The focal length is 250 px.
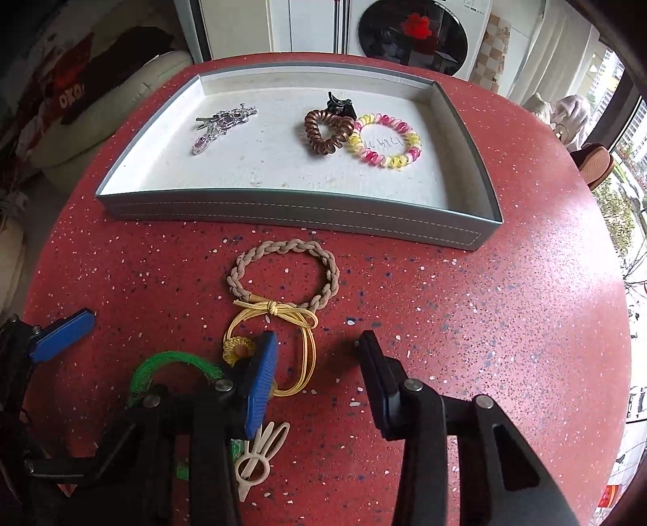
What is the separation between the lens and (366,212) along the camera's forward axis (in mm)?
129

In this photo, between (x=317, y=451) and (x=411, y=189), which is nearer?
(x=317, y=451)

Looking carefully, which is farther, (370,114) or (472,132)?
(472,132)

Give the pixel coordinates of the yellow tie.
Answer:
[305,360]

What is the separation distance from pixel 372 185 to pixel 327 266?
0.07 m

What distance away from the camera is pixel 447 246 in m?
0.15

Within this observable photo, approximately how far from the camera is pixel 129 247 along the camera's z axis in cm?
15.3

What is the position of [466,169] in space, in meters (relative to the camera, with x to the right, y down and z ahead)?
(0.118, -0.084, 0.156)

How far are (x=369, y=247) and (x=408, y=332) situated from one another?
0.184 ft

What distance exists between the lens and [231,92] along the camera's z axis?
0.23 metres

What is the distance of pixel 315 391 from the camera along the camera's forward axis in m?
0.12

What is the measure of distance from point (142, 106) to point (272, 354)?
0.44 metres

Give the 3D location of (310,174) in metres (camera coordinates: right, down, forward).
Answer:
(-0.004, -0.073, 0.168)

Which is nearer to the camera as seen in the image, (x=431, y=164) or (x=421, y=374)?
(x=421, y=374)

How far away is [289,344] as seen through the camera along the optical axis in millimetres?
128

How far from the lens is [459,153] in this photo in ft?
0.54

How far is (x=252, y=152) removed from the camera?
0.588 feet

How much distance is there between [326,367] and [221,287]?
76mm
